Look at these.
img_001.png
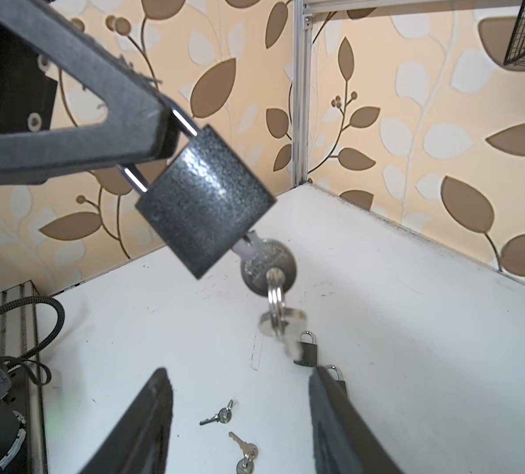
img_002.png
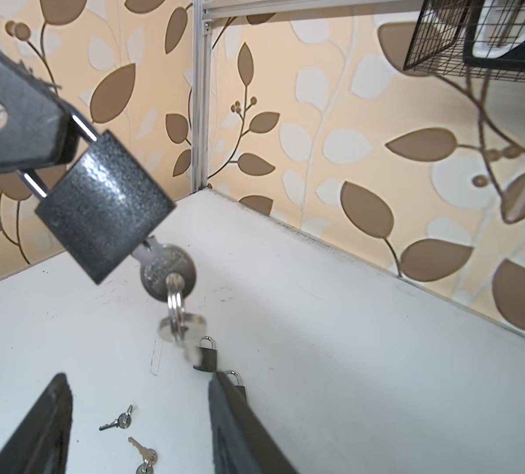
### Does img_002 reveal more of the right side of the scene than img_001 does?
Yes

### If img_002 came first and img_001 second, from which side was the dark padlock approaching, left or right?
Left

